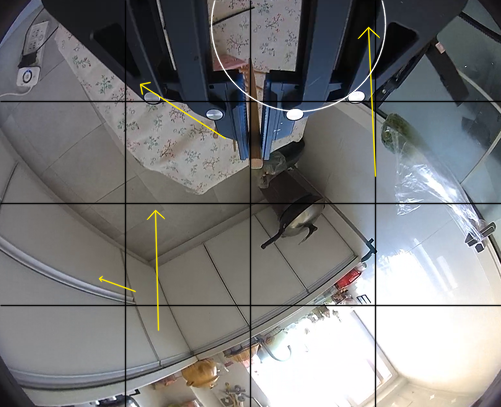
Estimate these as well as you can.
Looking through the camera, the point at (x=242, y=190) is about 1268 mm away.
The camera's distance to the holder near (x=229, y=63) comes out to 317 mm.
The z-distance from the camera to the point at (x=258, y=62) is 411 mm.
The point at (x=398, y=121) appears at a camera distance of 339 mm.
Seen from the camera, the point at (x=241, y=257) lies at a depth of 1229 mm.
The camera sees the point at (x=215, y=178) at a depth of 650 mm.
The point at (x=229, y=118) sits 83 mm from the camera.
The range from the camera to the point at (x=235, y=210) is 1401 mm.
